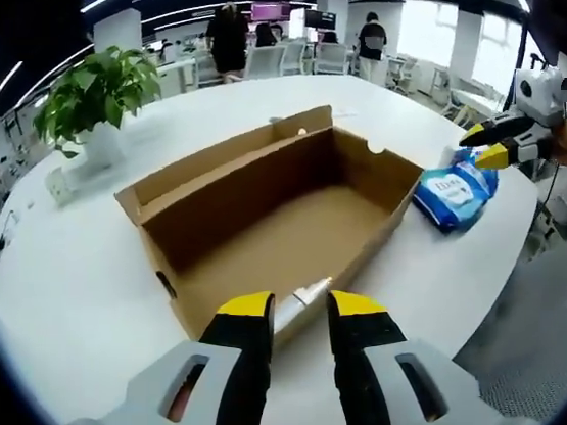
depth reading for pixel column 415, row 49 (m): 3.329
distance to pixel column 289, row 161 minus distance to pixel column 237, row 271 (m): 0.041
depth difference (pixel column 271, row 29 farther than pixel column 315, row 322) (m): 1.894
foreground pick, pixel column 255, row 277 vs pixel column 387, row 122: pixel column 255, row 277
